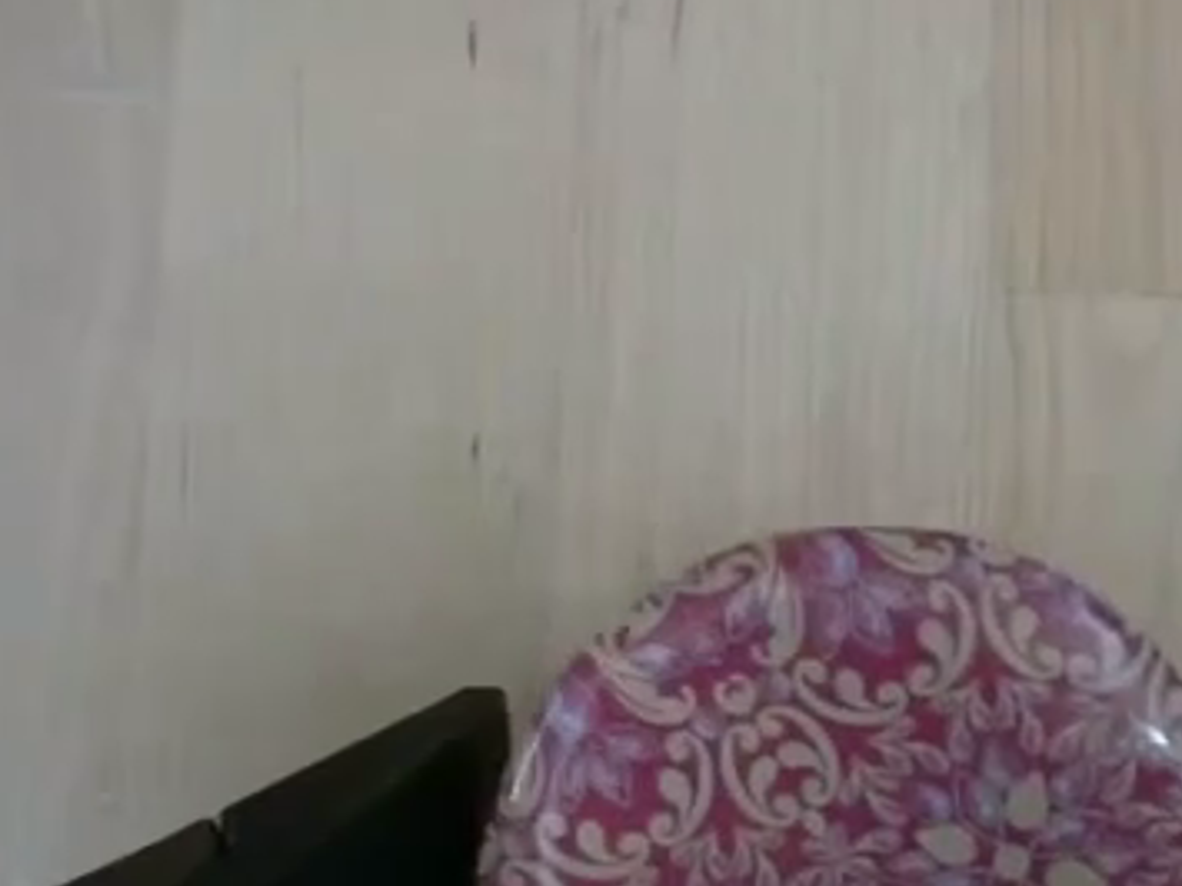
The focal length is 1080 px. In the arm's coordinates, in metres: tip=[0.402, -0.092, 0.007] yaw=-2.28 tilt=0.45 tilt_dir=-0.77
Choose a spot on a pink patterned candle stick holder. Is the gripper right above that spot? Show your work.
Pink patterned candle stick holder: at (870, 841)
Where the gripper would land: (845, 740)
Error right in the image ≈ -0.001 m
Error up in the image ≈ -0.005 m
Image right, in the arm's axes = (cos(yaw), sin(yaw)) = (cos(-2.28), sin(-2.28)) = (-0.651, -0.759)
Image up, in the arm's axes = (-sin(yaw), cos(yaw)) = (0.759, -0.651)
Move = error right * image right + error up * image up = -0.001 * (-0.651, -0.759) + (-0.005) * (0.759, -0.651) = (-0.003, 0.004) m
Target = tip + move = (0.402, -0.092) + (-0.003, 0.004) = (0.399, -0.088) m
Length of the move = sqrt((-0.003)^2 + 0.004^2) = 0.005 m
Lined up (within 0.02 m)? 0.005 < 0.02, so yes
